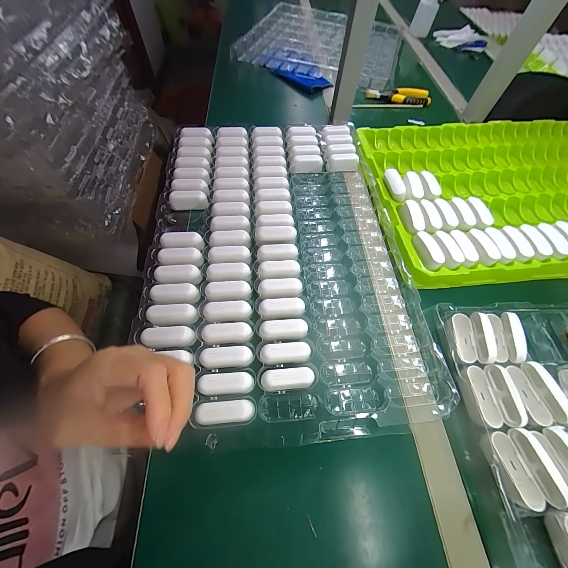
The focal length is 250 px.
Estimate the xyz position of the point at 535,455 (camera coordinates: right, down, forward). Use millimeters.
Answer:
(261, 177, 255)

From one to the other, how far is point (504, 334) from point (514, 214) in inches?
11.13

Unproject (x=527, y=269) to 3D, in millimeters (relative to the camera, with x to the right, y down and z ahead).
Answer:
(380, -23, 386)

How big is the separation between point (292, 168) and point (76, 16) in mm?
681

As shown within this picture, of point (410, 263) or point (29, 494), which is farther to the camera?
point (410, 263)

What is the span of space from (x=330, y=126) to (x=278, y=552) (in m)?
0.676

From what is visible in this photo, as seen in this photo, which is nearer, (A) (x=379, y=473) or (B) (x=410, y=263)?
(A) (x=379, y=473)

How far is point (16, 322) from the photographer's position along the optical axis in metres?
0.279

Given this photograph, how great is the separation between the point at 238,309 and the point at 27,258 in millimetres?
682

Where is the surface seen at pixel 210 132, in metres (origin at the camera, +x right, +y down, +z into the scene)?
(-0.150, -0.311, 0.507)

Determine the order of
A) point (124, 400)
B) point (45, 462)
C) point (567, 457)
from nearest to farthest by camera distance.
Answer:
1. point (124, 400)
2. point (45, 462)
3. point (567, 457)

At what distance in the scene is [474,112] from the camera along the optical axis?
589 millimetres

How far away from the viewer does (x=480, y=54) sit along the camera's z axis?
79.4cm

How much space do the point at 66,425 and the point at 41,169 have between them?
0.683 m

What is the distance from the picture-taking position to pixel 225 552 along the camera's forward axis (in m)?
0.244

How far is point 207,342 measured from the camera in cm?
31.2

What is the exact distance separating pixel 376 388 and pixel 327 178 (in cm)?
38.3

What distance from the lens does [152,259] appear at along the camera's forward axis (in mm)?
360

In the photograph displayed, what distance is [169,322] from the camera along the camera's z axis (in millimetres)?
321

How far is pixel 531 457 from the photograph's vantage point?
0.257 m

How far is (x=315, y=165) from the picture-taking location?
49.2cm

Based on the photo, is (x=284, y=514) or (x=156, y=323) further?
(x=156, y=323)

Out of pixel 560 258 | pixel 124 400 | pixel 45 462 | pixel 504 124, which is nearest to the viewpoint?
pixel 124 400
